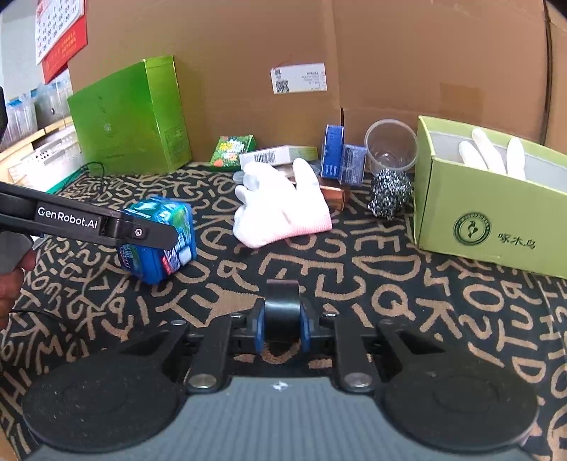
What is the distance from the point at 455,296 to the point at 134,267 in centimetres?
25.5

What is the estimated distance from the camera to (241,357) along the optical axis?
15.3 centimetres

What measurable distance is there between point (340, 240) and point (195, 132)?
34.9 centimetres

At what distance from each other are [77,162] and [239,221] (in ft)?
2.342

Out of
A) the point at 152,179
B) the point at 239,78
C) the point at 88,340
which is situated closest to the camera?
the point at 88,340

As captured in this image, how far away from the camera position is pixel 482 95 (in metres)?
0.243

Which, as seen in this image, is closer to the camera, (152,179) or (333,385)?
(333,385)

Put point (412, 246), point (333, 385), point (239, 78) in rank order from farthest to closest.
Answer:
point (239, 78) > point (412, 246) > point (333, 385)

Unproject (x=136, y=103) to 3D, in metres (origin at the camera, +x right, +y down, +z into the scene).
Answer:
(-0.236, -0.228, 0.351)

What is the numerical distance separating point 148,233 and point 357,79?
1.067 feet

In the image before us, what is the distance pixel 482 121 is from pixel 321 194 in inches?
11.06

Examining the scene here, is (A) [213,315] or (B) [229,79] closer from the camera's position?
(A) [213,315]

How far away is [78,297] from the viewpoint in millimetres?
198

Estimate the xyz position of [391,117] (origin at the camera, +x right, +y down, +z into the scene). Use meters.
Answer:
(0.159, -0.174, 0.320)

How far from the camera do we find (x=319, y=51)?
0.292 m

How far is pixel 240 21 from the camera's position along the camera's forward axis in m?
0.289

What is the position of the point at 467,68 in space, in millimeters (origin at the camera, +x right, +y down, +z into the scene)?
(257, -232, 229)

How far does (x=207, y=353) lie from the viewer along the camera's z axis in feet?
0.223

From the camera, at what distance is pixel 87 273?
0.745ft

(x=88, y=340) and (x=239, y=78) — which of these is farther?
(x=239, y=78)

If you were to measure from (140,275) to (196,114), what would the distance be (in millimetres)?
335

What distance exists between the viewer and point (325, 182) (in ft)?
0.928

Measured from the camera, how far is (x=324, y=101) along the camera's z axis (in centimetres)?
33.8
